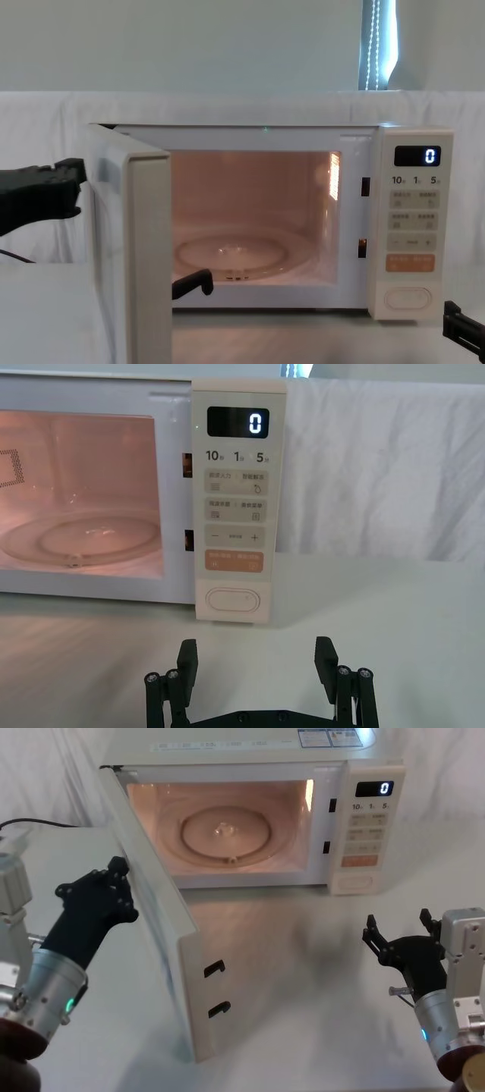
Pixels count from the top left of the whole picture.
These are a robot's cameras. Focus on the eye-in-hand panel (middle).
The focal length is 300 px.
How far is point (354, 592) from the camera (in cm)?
42.6
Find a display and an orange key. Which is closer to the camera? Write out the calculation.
Display: pixel (239, 421), depth ≈ 25.2 cm
Orange key: pixel (233, 561), depth ≈ 30.4 cm
Comparison: 25.2 < 30.4
Closer to the camera: display
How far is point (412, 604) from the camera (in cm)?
40.8
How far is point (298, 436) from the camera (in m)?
0.576
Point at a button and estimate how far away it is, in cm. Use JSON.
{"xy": [233, 600], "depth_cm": 32.2}
